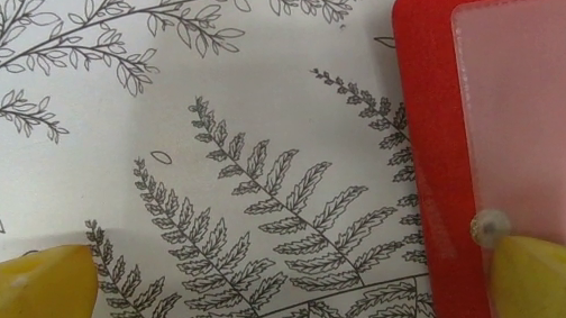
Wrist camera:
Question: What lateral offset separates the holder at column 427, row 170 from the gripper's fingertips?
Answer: right 0.029 metres

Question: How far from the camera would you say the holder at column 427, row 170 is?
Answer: 0.093 metres

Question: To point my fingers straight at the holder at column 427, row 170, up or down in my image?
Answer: up

